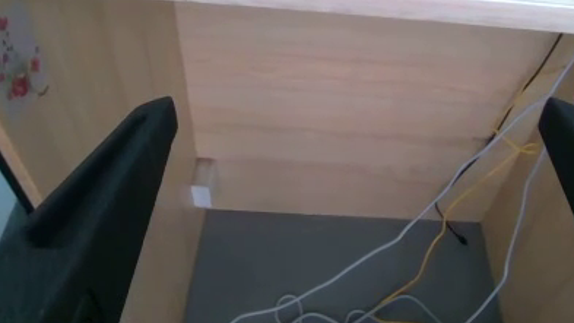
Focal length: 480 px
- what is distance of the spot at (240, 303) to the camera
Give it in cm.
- around 114.0 cm
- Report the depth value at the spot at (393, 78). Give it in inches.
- around 35.9 in
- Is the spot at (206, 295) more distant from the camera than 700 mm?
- yes
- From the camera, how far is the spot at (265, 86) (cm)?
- around 94.6 cm
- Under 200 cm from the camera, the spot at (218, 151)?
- yes
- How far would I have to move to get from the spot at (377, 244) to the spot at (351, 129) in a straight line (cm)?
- around 35.0 cm
